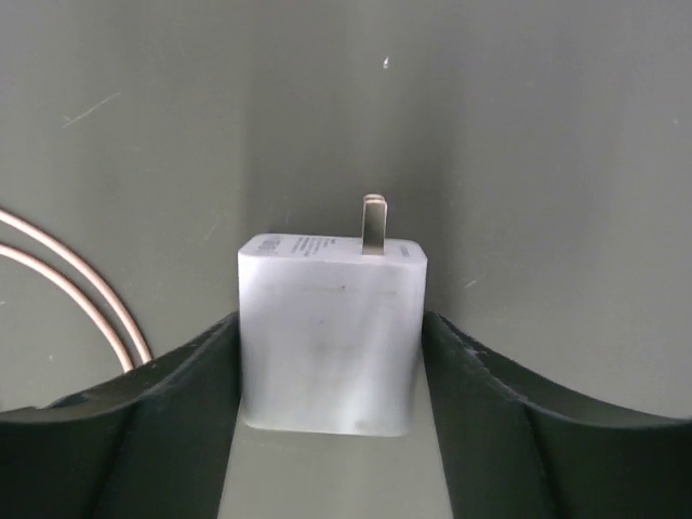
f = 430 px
> The point at (x=34, y=301) or the point at (x=280, y=324), which one's closer? Return JSON.
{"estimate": "point at (x=280, y=324)"}
> Is the point at (x=85, y=65) farther from the camera than the point at (x=145, y=355)? Return JSON.
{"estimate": false}
> Let me check the distance from the point at (x=127, y=183) to the point at (x=145, y=355). Measure in centimetres. Round it. Return JSON.
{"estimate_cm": 6}
> How far is the point at (x=132, y=266) from me, looking through this camera in centimetres? Round it. Return JSON.
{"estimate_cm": 15}
> Estimate depth: the point at (x=509, y=245). Measure in centimetres. Round it. Return JSON.
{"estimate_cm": 15}
> What's the z-distance of the point at (x=127, y=183) from the camera in centimetres? Round it. Return JSON.
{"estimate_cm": 14}
> So how far is the point at (x=509, y=245) from the point at (x=85, y=65) in centimetres? Round it. Return JSON.
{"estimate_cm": 15}
